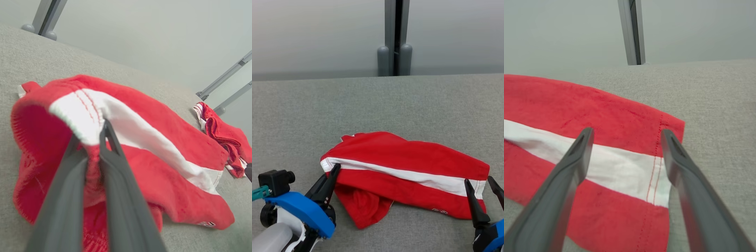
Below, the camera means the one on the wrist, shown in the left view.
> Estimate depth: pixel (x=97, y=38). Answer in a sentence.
The camera sees pixel (x=97, y=38) at a depth of 69.8 centimeters.
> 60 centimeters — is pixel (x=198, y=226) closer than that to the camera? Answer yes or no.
yes
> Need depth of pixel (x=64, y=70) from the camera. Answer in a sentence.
The depth of pixel (x=64, y=70) is 28.4 centimeters.
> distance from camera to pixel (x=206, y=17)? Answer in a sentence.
Along the camera's viewing axis, pixel (x=206, y=17) is 82.9 centimeters out.
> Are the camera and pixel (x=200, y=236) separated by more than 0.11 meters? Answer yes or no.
yes
